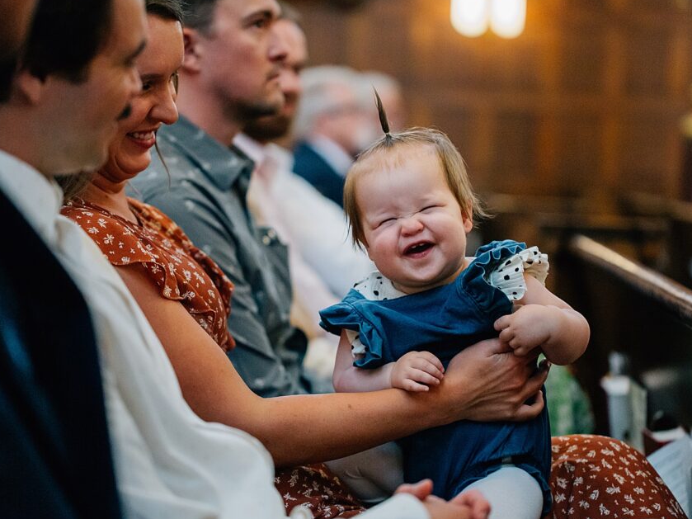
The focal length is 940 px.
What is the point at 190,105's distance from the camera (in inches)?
90.6

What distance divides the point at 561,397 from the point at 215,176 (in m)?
0.97

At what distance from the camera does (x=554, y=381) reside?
2.26 meters

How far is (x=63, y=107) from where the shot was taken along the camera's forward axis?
1.10m

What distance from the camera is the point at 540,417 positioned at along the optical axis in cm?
151

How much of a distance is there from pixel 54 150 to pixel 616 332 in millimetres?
2597

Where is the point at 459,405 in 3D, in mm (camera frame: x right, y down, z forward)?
(173, 221, 1425)

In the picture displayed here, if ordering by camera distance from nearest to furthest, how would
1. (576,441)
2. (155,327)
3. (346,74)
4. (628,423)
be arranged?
(155,327) → (576,441) → (628,423) → (346,74)

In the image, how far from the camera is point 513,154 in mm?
10089

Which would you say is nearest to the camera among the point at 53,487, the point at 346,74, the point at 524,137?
the point at 53,487

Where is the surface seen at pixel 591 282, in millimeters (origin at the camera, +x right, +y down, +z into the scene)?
(961, 90, 3671)

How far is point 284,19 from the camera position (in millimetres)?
3258

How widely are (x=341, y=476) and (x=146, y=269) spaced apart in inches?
19.6

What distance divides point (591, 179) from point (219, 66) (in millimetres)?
8561

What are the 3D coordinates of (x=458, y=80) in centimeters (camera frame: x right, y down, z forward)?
(117, -187, 980)

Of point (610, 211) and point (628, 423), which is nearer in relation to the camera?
point (628, 423)

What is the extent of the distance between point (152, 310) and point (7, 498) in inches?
15.2

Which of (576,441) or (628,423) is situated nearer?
(576,441)

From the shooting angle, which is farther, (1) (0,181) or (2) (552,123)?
(2) (552,123)

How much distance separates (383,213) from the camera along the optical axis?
145 centimetres

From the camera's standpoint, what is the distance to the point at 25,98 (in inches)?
42.6

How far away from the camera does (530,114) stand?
10087 mm

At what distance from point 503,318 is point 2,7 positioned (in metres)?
0.80
